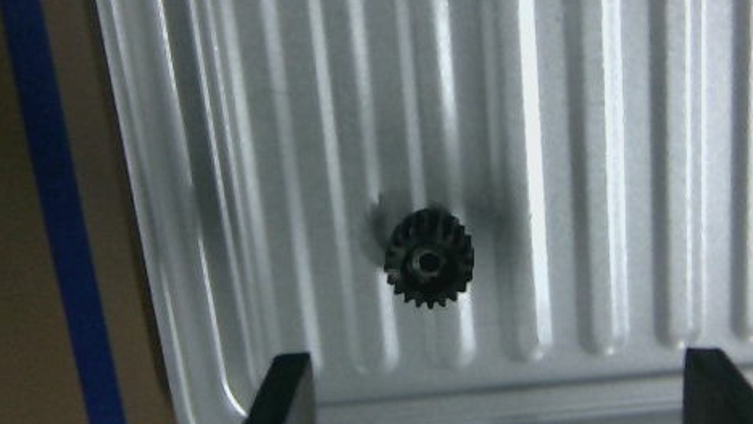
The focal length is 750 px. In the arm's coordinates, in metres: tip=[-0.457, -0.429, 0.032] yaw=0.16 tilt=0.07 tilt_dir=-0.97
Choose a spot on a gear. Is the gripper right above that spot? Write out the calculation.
Gear: at (428, 263)
Going straight down, the gripper lands at: (481, 307)
Error right in the picture ~ -0.015 m
Error up in the picture ~ 0.017 m
Picture right, in the arm's axes = (cos(yaw), sin(yaw)) = (cos(0.16), sin(0.16)) = (0.987, 0.159)
Picture up, in the arm's axes = (-sin(yaw), cos(yaw)) = (-0.159, 0.987)
Move = error right * picture right + error up * picture up = -0.015 * (0.987, 0.159) + 0.017 * (-0.159, 0.987) = (-0.018, 0.014) m
Target = tip + move = (-0.457, -0.429) + (-0.018, 0.014) = (-0.475, -0.415) m
Length of the move = sqrt((-0.018)**2 + 0.014**2) = 0.023 m
Lined up (within 0.02 m)? 0.023 >= 0.02, so no
